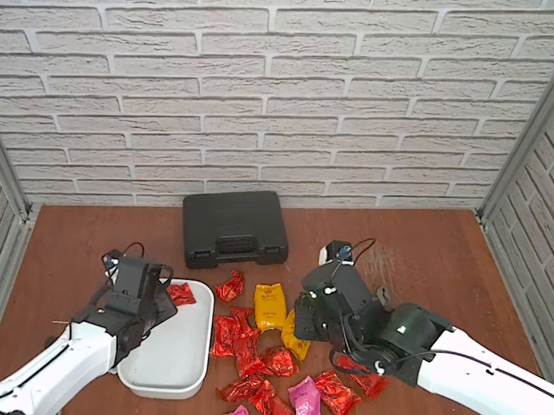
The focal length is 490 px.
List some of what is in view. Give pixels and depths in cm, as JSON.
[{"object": "orange tea bag", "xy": [266, 298], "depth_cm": 102.6}, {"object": "black plastic tool case", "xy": [219, 227], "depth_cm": 117.7}]
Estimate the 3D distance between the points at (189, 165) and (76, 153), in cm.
26.5
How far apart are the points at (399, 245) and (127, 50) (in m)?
0.748
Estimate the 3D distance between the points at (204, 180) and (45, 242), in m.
0.414
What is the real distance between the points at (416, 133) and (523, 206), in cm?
30.4
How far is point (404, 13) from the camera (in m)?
0.893
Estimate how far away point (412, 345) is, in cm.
52.7
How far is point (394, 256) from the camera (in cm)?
114.4
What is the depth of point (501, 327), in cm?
102.6
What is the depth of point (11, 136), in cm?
110.7
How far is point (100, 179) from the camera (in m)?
1.207
